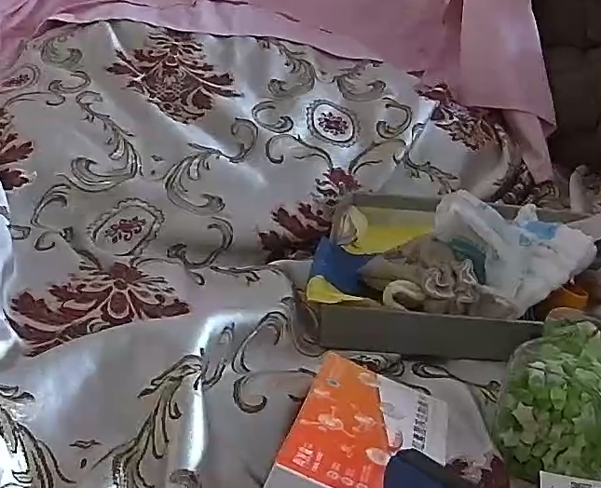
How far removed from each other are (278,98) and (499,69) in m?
0.333

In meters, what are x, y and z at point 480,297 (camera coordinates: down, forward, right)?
(0.037, 0.492, 0.131)

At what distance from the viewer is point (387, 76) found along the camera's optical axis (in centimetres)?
89.0

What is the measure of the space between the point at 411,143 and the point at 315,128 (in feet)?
0.367

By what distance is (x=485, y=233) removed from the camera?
1.634 ft

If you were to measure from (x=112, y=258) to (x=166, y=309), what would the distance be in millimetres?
94

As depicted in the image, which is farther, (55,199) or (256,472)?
(55,199)

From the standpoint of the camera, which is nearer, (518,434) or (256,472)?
(256,472)

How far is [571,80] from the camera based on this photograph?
913 millimetres

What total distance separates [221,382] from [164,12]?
2.203 ft

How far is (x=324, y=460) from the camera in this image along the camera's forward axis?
0.290 meters

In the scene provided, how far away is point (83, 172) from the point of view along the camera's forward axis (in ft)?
2.123

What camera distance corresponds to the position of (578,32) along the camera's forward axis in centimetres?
93.3

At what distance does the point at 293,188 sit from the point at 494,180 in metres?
0.266

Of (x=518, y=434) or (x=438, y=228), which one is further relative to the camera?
(x=438, y=228)

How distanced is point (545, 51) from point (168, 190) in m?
0.611

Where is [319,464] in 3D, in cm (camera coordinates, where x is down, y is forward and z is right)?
(9.3, 28.6, 1.0)

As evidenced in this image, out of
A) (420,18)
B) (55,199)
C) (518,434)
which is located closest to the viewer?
(518,434)

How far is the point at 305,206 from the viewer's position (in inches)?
27.62

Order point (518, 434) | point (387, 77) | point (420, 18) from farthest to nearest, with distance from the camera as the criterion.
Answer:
point (420, 18)
point (387, 77)
point (518, 434)

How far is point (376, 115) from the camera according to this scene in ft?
2.697

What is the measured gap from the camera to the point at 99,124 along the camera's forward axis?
70.2 centimetres

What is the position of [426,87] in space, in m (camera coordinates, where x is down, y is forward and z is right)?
(-0.205, 0.896, 0.170)
